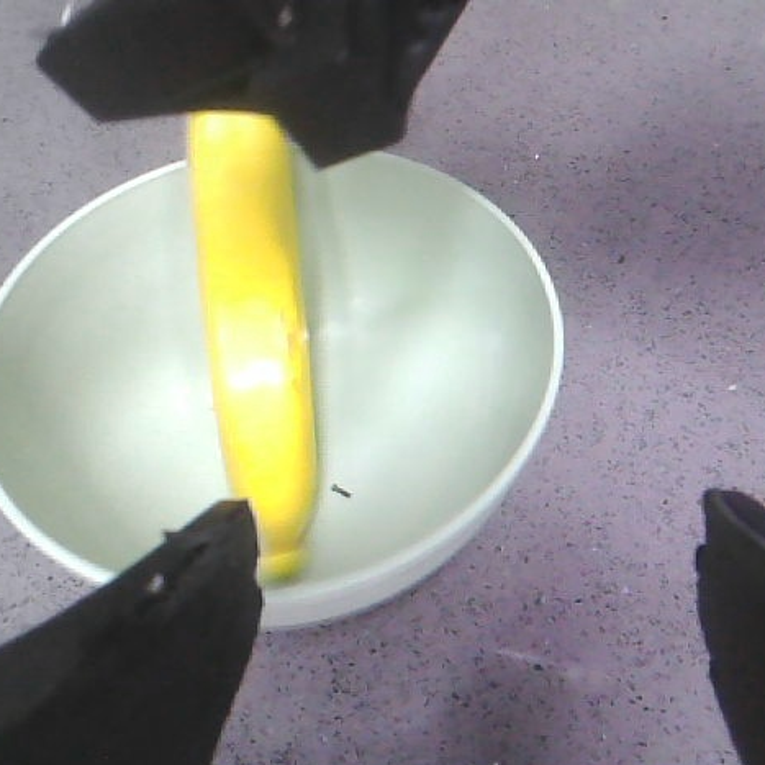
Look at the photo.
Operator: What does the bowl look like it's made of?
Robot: It looks like smooth plastic.
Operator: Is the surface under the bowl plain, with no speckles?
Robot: No, it's speckled.
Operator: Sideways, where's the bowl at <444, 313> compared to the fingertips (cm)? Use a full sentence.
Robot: The left/right gap between the gripper fingers and the bowl at <444, 313> measures 1.0 cm left.
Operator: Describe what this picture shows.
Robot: Dark gripper fingers are around a yellow banana over a pale bowl that sits on a speckled purple-grey surface.
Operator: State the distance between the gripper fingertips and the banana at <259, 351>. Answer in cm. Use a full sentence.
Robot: The Euclidean distance from the gripper fingertips to the banana at <259, 351> is 20.9 cm.
